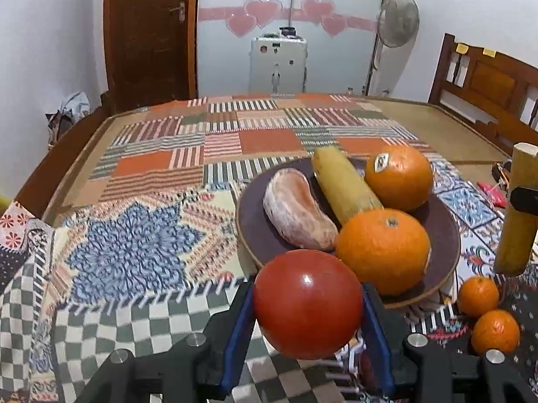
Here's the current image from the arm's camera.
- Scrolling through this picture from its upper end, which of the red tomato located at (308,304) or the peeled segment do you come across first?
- the peeled segment
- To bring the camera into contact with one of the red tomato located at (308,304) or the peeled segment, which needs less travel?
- the red tomato
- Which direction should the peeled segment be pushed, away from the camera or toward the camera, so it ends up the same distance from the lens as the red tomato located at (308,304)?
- toward the camera
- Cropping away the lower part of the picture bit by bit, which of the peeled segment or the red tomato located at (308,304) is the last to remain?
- the peeled segment
